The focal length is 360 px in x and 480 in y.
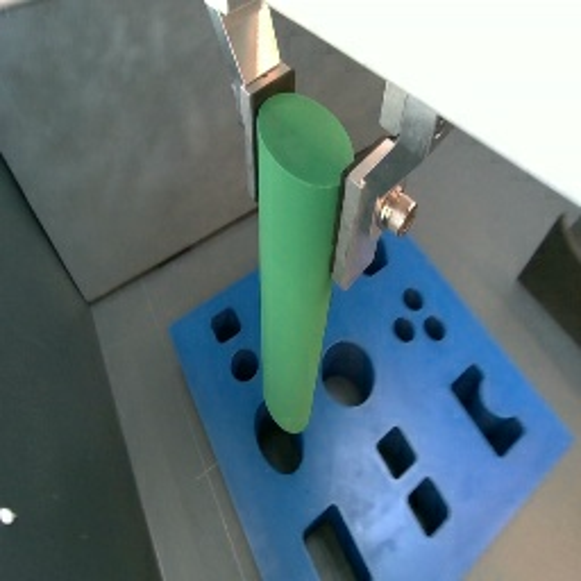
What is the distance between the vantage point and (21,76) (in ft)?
1.05

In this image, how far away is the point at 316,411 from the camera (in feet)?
0.88

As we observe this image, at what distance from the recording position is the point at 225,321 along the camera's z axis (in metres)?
0.32

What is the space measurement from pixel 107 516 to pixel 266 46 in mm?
246

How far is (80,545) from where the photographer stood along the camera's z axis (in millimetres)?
212

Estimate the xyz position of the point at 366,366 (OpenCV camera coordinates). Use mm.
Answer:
(69, 46, 298)

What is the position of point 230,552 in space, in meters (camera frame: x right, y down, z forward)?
(-0.041, 0.149, 0.270)

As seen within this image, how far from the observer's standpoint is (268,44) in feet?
0.44

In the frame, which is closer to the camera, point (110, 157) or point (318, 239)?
point (318, 239)

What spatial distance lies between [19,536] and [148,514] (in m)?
0.11

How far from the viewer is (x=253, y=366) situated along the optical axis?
0.31m

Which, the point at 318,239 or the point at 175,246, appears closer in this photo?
the point at 318,239

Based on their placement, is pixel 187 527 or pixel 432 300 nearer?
pixel 187 527

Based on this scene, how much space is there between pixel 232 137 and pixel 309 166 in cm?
30.6

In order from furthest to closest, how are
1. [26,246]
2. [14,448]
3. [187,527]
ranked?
[26,246] > [187,527] > [14,448]

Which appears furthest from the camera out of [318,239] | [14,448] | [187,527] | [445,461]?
[187,527]

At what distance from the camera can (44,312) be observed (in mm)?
290

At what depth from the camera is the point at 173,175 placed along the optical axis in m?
0.38

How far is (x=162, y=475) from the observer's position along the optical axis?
0.29 metres

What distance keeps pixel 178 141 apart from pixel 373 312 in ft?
0.80

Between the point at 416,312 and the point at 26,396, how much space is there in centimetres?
29.6

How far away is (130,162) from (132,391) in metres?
0.17

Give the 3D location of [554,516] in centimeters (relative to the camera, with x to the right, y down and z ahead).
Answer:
(21.7, 13.4, 28.2)
